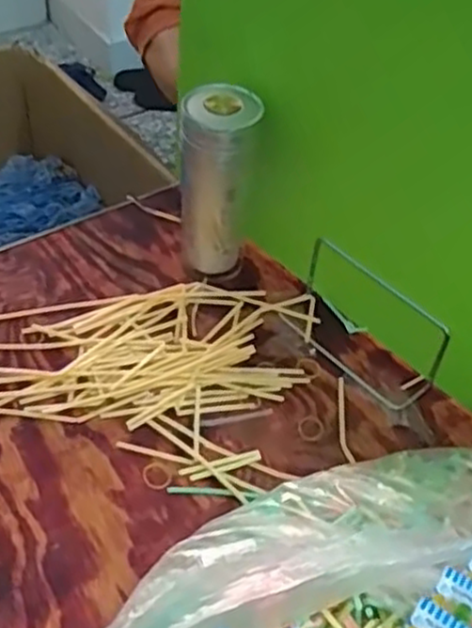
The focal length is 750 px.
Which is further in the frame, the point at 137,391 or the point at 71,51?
the point at 71,51

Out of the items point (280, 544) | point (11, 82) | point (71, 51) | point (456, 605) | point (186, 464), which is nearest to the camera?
point (456, 605)

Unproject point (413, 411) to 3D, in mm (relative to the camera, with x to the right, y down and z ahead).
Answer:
(155, 85, 660)

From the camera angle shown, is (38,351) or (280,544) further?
(38,351)

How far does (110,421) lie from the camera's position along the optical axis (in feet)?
2.062

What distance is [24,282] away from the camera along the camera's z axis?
72.7 cm

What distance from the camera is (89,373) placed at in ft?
2.126

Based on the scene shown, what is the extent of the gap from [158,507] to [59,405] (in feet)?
0.409

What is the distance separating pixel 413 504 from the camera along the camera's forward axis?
50.2cm

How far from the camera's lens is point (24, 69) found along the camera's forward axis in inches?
45.06

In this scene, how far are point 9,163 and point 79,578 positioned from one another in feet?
2.934

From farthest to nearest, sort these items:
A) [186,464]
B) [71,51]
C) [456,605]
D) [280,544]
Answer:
[71,51], [186,464], [280,544], [456,605]

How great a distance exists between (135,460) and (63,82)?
2.458 feet

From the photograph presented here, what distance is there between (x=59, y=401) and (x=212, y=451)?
13.5 centimetres

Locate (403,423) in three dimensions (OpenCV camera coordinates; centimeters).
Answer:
(14.4, 9.4, 65.0)

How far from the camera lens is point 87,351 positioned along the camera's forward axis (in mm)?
663

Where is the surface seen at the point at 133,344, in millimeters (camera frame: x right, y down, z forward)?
(-92, 27, 671)

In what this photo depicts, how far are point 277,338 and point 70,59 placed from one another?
1710 mm

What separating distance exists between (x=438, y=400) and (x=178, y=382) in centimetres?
23.0

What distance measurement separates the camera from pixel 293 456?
24.51 inches

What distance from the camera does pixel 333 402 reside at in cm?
65.7

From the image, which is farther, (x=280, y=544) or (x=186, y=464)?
(x=186, y=464)

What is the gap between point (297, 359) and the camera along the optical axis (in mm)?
683
